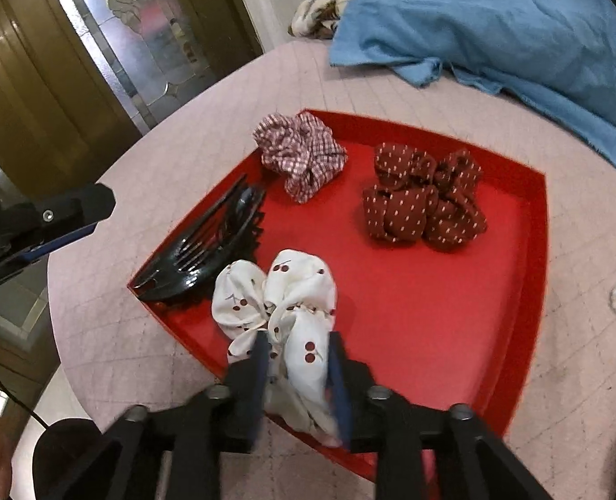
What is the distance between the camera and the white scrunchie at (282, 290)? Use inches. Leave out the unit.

5

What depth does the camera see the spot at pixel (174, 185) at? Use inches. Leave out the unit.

12

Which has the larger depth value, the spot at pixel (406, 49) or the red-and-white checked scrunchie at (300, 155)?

spot at pixel (406, 49)

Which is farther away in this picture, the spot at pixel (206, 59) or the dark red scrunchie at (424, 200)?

spot at pixel (206, 59)

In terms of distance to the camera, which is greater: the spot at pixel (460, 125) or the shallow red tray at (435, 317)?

spot at pixel (460, 125)

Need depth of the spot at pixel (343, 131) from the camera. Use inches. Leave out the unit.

10

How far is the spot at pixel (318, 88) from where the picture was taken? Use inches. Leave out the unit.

15

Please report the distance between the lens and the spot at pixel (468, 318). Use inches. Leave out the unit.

6

